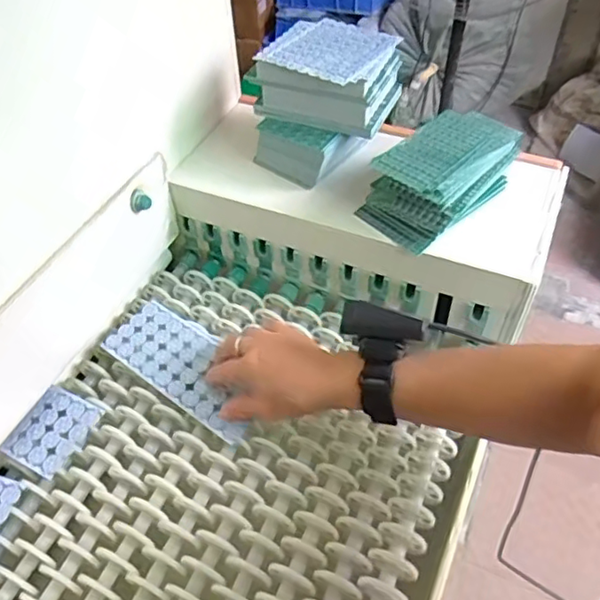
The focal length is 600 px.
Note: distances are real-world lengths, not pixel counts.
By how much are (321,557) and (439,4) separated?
236.4cm

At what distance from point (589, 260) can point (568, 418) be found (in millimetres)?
1859

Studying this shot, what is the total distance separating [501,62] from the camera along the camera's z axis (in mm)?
2381

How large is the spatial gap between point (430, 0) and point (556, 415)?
2350 millimetres

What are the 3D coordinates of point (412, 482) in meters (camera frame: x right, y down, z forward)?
(0.103, 0.167, 0.556)

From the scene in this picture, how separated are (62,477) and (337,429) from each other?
26.6 centimetres

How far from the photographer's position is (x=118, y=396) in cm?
62.3

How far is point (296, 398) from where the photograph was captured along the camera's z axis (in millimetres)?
529

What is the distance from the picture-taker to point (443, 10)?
232.8cm

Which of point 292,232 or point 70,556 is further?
point 292,232

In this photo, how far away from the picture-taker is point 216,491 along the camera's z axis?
0.550 m

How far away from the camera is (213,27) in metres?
0.691

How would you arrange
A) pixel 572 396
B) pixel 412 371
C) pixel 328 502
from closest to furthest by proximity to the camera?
pixel 572 396
pixel 412 371
pixel 328 502

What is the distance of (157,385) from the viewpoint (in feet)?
2.005

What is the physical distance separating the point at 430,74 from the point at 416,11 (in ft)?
0.889

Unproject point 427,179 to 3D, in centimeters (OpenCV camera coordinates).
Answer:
(11.8, -11.1, 55.3)

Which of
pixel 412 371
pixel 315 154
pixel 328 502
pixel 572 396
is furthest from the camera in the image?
pixel 315 154

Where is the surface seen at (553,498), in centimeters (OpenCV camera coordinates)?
(36.9, 28.9, 89.4)

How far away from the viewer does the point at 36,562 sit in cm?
51.2

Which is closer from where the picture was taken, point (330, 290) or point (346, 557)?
point (346, 557)

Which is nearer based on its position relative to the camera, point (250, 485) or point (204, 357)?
point (250, 485)

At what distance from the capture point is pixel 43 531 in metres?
0.526

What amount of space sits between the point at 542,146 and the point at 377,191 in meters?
2.141
